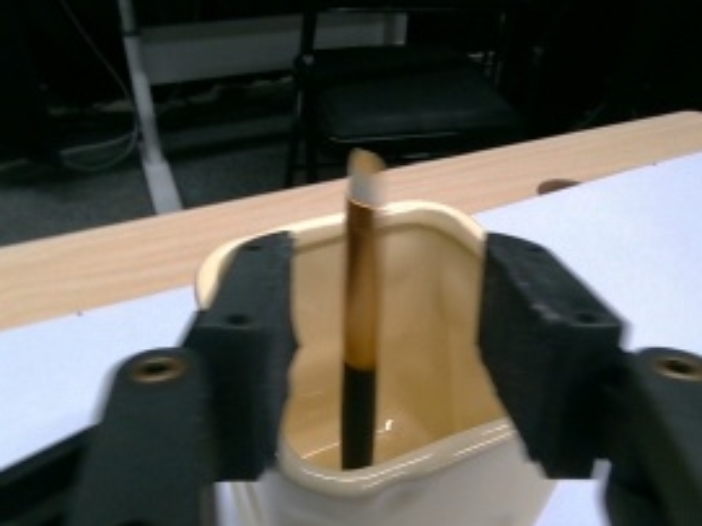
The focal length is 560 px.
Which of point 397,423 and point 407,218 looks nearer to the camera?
point 407,218

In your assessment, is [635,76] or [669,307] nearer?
[669,307]

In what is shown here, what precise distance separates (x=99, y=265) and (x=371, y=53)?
1.02 metres

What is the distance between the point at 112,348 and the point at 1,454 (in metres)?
0.06

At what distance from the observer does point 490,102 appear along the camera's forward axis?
1.06 metres

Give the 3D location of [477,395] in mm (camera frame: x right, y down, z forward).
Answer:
(41, 43, 181)

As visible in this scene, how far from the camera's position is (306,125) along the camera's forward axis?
1047 mm

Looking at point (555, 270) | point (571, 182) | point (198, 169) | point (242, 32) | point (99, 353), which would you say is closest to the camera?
point (555, 270)

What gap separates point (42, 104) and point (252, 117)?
647mm

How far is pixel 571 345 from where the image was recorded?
0.08 m

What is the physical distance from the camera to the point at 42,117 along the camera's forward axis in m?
1.56

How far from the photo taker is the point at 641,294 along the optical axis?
310mm

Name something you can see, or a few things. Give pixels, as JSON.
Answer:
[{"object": "thin stick", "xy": [361, 309]}]

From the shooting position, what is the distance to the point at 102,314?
282 millimetres

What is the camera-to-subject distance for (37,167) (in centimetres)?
165.2

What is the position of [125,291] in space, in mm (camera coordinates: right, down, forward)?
(-130, 17, 324)

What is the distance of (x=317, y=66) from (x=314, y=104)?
14.7 centimetres

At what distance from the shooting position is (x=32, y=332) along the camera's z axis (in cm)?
27.0
